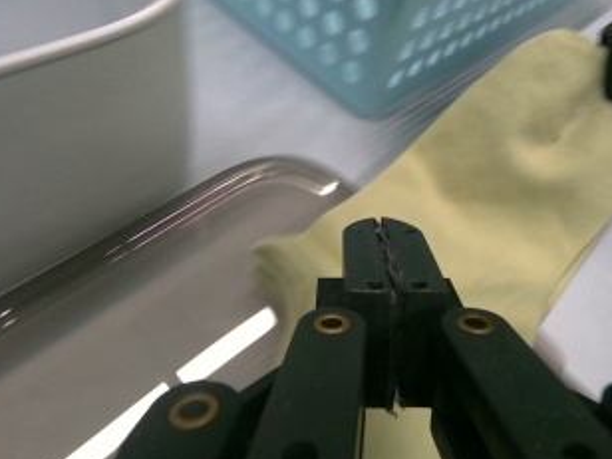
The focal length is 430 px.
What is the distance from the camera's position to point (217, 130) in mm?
193

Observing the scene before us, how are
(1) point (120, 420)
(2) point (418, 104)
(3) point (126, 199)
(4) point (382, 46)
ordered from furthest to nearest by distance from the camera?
1. (2) point (418, 104)
2. (4) point (382, 46)
3. (3) point (126, 199)
4. (1) point (120, 420)

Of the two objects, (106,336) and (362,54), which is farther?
(362,54)

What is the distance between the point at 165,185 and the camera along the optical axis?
15.8 cm

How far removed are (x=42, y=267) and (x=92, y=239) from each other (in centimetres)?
1.6

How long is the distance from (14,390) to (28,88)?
0.086 metres

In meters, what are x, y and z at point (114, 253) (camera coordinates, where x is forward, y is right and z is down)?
(0.151, -0.065, 0.008)

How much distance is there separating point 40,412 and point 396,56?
175mm

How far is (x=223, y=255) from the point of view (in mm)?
159

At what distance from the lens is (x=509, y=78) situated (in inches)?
6.10

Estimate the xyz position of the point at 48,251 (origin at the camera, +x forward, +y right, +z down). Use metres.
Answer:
(0.137, -0.079, 0.007)

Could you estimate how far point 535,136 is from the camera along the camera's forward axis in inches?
6.24

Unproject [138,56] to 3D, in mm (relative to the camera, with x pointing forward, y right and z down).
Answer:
(109, -41, -43)

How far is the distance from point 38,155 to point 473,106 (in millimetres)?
144

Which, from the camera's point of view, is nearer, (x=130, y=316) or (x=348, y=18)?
(x=130, y=316)

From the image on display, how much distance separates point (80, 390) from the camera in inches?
5.09

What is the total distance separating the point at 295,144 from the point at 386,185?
0.047 m

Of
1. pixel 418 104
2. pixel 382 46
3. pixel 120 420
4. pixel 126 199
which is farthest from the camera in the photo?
pixel 418 104

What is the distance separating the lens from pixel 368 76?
187 millimetres

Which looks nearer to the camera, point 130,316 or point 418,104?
point 130,316

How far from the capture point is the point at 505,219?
17.0 cm

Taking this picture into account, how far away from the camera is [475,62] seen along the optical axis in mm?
247

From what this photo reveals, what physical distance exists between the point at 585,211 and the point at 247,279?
0.133m
